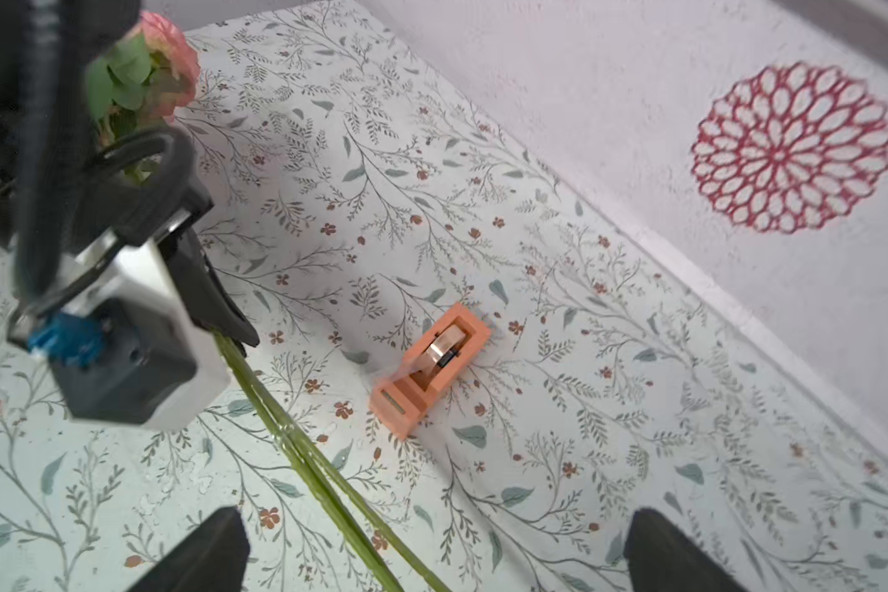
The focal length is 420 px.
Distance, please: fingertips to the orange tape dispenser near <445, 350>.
273 millimetres
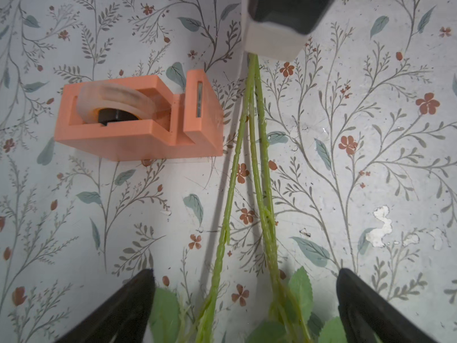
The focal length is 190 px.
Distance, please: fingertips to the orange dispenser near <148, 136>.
101 millimetres
